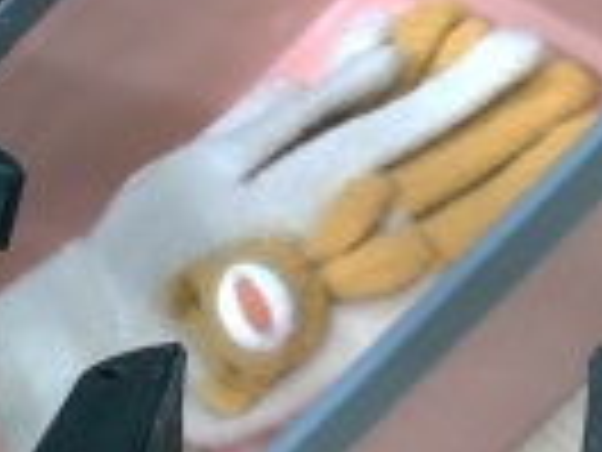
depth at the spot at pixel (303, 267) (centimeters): 27.1
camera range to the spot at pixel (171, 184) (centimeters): 29.9
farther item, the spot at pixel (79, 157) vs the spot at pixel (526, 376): spot at pixel (79, 157)
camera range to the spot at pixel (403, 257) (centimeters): 26.9
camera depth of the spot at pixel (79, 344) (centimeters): 28.6
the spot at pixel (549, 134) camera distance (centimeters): 28.7
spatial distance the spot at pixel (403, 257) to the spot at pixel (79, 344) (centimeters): 9.7
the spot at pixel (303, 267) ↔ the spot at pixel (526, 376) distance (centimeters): 6.9
